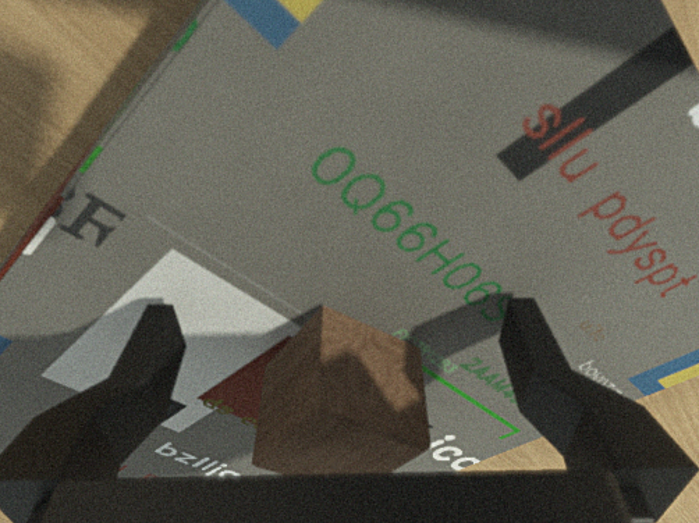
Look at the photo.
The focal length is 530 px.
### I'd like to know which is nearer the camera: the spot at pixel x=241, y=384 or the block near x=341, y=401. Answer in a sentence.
The spot at pixel x=241, y=384 and the block near x=341, y=401 differ in depth, and the closer of them is the block near x=341, y=401.

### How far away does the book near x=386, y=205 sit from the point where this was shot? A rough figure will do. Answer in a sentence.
The scene depth at the book near x=386, y=205 is 106 mm.

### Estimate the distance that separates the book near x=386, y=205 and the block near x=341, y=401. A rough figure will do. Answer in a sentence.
The real-world distance between the book near x=386, y=205 and the block near x=341, y=401 is approximately 41 mm.

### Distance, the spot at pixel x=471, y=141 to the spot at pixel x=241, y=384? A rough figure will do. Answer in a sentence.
In the real scene, the spot at pixel x=471, y=141 and the spot at pixel x=241, y=384 are separated by 94 mm, point to point.

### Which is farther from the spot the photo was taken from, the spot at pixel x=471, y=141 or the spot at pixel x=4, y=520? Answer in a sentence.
Of the pair the spot at pixel x=471, y=141 and the spot at pixel x=4, y=520, the one farther out is the spot at pixel x=4, y=520.

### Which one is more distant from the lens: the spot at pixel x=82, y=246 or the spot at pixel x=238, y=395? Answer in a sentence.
Between the spot at pixel x=82, y=246 and the spot at pixel x=238, y=395, the one lying at greater depth is the spot at pixel x=238, y=395.

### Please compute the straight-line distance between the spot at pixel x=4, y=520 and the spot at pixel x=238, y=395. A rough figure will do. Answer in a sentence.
The vector from the spot at pixel x=4, y=520 to the spot at pixel x=238, y=395 has a length of 234 mm.

